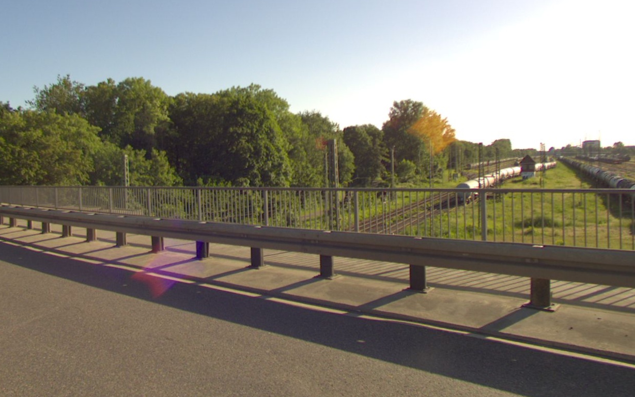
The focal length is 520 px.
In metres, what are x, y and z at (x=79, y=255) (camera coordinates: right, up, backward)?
(-4.79, -1.12, -9.89)

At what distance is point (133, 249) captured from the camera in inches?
397

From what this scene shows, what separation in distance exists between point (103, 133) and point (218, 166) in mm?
18046

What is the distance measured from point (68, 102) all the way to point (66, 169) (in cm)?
2490

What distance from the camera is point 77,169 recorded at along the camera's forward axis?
5564 cm

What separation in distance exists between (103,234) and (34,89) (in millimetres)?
74266

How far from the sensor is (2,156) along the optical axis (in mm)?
52447

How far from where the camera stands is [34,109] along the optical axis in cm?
7202

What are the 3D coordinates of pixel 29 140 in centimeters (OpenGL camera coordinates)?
(-3295, 638, -5475)

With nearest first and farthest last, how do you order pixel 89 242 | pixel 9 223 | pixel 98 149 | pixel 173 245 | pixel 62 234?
pixel 173 245
pixel 89 242
pixel 62 234
pixel 9 223
pixel 98 149

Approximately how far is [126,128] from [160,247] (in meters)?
70.0

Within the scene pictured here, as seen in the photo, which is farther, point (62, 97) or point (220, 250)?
point (62, 97)

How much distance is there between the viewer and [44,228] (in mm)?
12796

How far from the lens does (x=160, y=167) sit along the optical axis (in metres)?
64.6

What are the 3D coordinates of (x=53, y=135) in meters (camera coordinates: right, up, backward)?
(-31.49, 7.21, -57.55)

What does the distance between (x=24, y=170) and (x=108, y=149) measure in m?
13.4

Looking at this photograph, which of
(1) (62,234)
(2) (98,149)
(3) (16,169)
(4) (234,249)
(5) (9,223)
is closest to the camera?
(4) (234,249)

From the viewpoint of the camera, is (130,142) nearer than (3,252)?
No

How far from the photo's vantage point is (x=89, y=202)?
55.1 ft

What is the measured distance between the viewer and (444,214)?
9106mm

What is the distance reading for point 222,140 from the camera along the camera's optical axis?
77.2m

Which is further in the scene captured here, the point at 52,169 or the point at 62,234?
the point at 52,169

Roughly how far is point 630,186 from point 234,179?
2855 inches
